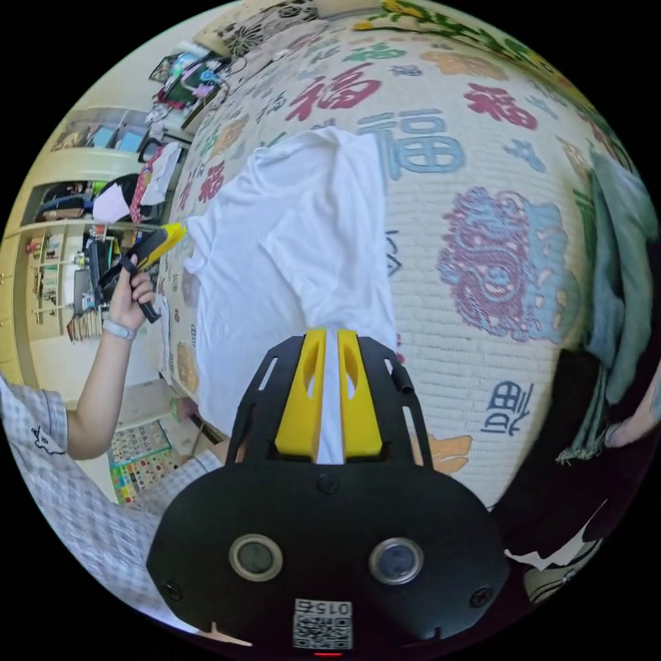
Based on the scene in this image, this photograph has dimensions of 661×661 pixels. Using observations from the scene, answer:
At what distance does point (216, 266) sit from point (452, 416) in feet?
1.658

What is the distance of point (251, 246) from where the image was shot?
30.8 centimetres

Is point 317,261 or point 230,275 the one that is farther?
point 230,275

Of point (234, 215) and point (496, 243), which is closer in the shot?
point (496, 243)

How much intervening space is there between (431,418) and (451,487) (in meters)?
0.184

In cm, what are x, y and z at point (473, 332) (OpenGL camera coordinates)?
(14.6, 0.5, -17.0)

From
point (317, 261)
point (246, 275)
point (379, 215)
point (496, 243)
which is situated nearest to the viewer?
point (496, 243)

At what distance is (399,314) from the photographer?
0.675 feet

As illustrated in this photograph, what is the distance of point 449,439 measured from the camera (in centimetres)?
18.9

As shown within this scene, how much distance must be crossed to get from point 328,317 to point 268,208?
0.724ft

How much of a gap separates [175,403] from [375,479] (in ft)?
7.558

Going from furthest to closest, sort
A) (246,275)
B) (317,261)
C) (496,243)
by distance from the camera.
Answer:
(246,275)
(317,261)
(496,243)

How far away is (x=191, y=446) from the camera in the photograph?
54.61 inches

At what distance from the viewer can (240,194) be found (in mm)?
317

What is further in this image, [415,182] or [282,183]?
[282,183]

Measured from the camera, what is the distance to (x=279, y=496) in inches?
1.61

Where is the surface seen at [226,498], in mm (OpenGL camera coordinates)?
(-29, -45, -38)

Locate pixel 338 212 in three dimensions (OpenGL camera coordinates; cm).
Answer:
(0.8, 16.1, -22.3)

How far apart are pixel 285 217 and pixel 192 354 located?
493mm

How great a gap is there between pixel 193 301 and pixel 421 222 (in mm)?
560

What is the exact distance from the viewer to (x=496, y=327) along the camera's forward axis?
15.7 centimetres

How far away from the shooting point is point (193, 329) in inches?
18.98

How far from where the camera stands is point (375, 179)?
19.3 centimetres
